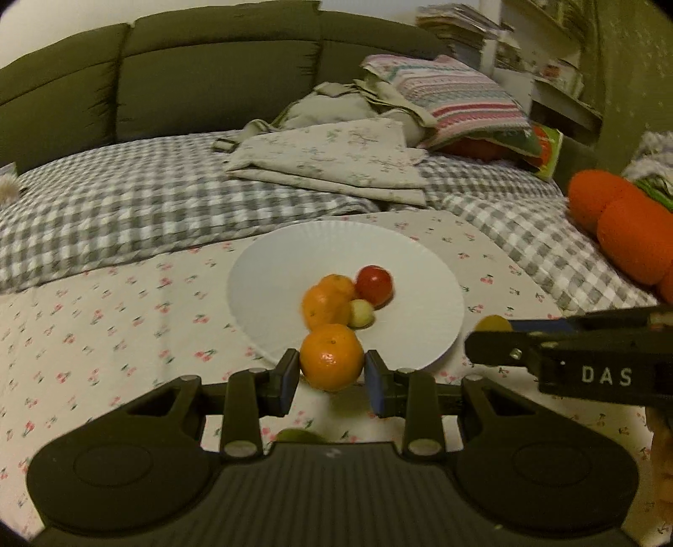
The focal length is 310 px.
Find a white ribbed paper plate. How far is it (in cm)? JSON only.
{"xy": [272, 274], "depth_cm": 30.0}
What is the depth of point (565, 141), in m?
0.605
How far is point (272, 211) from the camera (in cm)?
39.1
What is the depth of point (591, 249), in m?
0.322
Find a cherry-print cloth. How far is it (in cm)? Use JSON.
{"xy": [85, 342], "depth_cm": 23.2}
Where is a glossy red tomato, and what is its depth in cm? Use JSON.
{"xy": [372, 282], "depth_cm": 28.6}
